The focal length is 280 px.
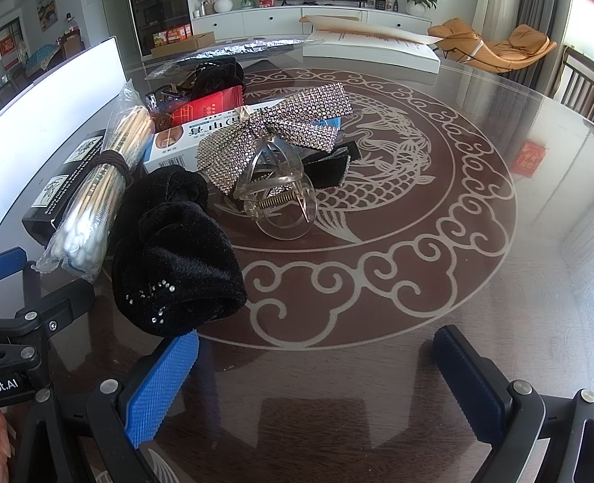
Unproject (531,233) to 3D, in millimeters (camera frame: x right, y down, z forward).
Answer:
(160, -7, 141)

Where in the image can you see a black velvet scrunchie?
(178,262)

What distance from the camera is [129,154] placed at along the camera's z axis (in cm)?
15.0

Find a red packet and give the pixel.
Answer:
(209, 105)

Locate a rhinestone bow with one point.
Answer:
(282, 126)

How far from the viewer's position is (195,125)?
0.184m

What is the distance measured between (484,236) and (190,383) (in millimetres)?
177

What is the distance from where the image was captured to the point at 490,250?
0.444ft

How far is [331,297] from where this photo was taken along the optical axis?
0.125m

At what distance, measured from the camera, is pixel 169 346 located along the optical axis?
0.285 ft

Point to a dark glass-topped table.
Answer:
(535, 153)

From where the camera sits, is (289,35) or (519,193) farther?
(289,35)

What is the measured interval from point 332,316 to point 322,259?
1.19 inches

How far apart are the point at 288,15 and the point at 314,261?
2898 mm

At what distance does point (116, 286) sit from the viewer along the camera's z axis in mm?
80

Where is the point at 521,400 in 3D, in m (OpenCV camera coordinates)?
(0.061, 0.044, 0.048)

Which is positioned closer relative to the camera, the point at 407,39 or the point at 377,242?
the point at 377,242

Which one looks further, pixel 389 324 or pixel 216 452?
pixel 389 324

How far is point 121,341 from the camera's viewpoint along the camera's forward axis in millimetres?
114

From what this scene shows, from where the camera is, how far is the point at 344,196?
164 mm

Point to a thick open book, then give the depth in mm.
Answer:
(372, 46), 323 mm

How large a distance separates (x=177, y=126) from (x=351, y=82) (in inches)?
8.05
